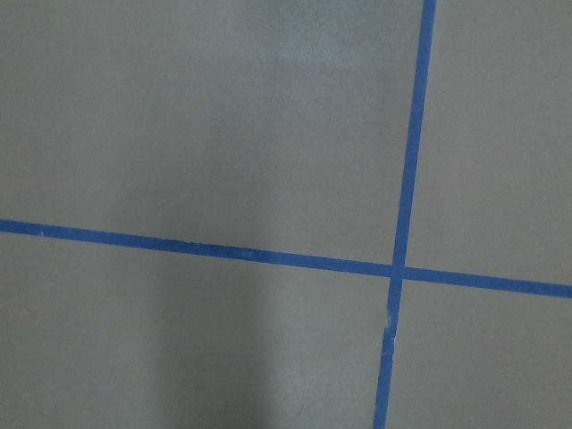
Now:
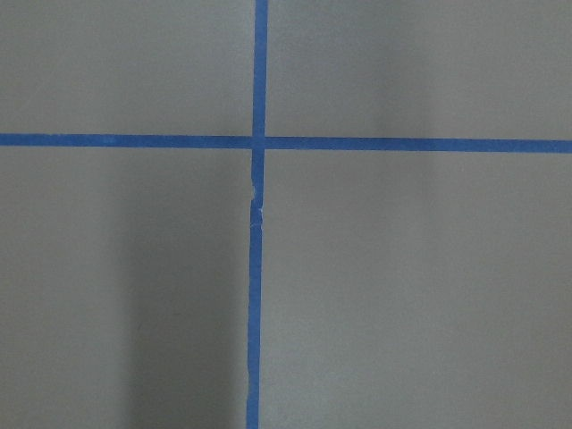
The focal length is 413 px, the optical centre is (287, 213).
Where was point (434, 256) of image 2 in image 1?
[560, 402]
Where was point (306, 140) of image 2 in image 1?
[445, 275]
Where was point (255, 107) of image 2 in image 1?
[398, 237]
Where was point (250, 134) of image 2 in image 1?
[390, 263]
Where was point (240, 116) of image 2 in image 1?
[383, 244]
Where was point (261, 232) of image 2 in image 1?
[391, 362]
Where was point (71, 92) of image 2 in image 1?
[214, 202]
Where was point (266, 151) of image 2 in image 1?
[404, 281]
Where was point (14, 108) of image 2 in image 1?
[155, 211]
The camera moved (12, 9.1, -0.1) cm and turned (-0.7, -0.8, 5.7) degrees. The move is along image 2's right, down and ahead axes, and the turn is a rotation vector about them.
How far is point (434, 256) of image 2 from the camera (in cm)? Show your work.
Match in image 1: (560, 402)
Lens distortion: small
Without the rotation = (560, 402) rotated by (0.7, 0.8, -5.7) degrees = (584, 369)
Disparity in x = 584 − 434 = 150 px
Pixels from centre = 584 − 287 = 297 px
Depth = (focal length × move right − pixels from centre × move ahead) ÷ disparity = (413 × 12 − 297 × (-0.1)) ÷ 150 = (4956 − (-29.7)) ÷ 150 = 4985.7 ÷ 150 = 33.2 cm
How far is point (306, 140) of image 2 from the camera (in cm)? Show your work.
Match in image 1: (445, 275)
Lens distortion: small
Without the rotation = (445, 275) rotated by (0.7, 0.8, -5.7) degrees = (457, 254)
Disparity in x = 457 − 306 = 151 px
Pixels from centre = 457 − 287 = 170 px
Depth = (focal length × move right − pixels from centre × move ahead) ÷ disparity = (413 × 12 − 170 × (-0.1)) ÷ 151 = (4956 − (-17)) ÷ 151 = 4973 ÷ 151 = 32.9 cm
